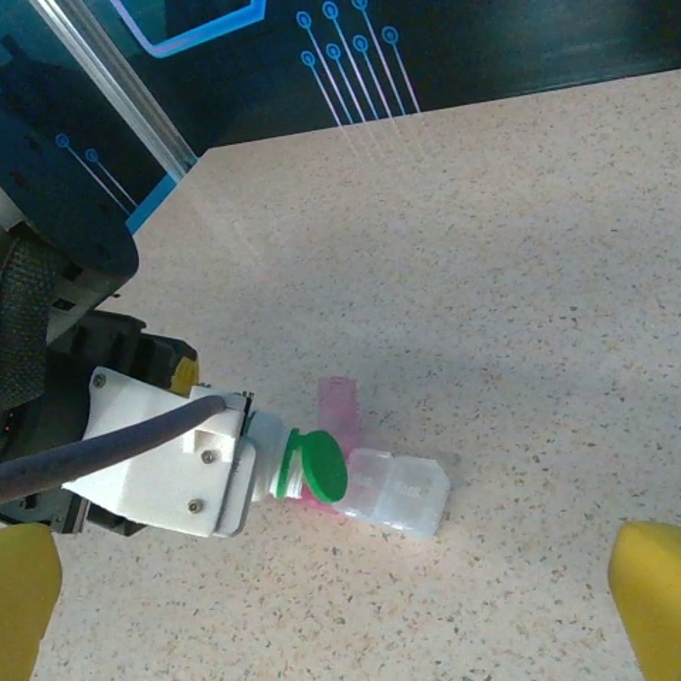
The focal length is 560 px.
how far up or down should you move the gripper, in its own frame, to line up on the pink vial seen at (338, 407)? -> 0.123 m down
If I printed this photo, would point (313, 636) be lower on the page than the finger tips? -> Yes
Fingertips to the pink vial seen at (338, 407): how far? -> About 0.267 m
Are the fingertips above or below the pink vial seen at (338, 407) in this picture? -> Below
